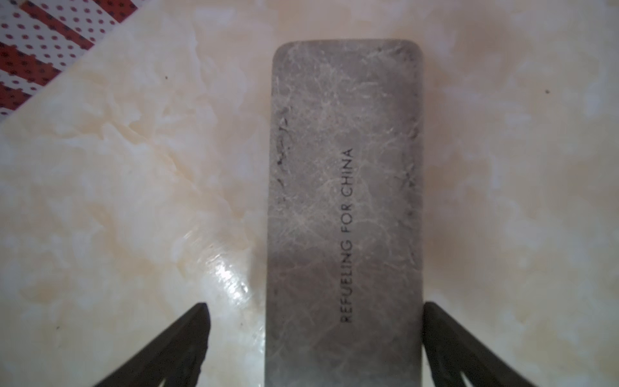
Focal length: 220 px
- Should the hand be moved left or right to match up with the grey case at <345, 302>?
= right
